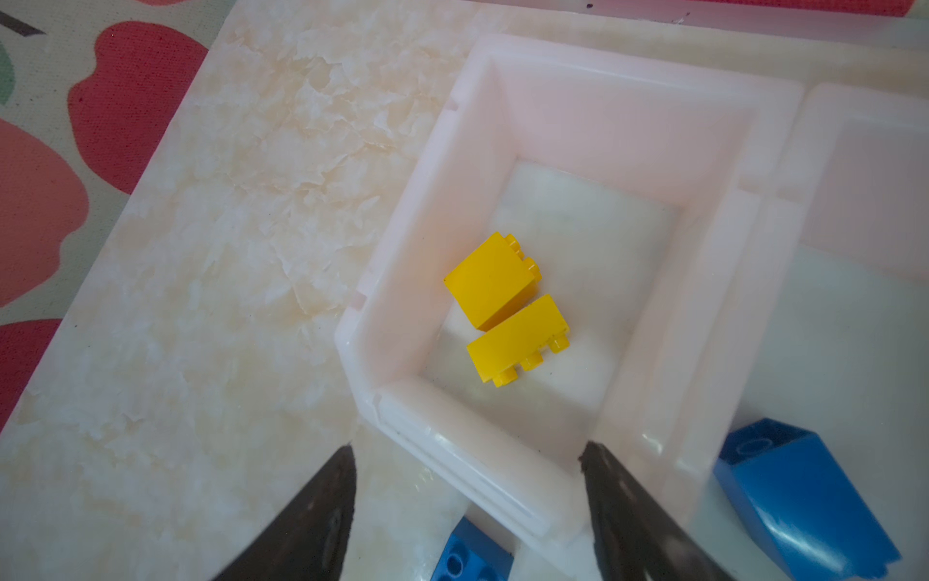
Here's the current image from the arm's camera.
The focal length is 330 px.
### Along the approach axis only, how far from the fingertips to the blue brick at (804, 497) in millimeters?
about 7 mm

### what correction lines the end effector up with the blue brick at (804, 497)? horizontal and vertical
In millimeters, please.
right: 120 mm / down: 29 mm

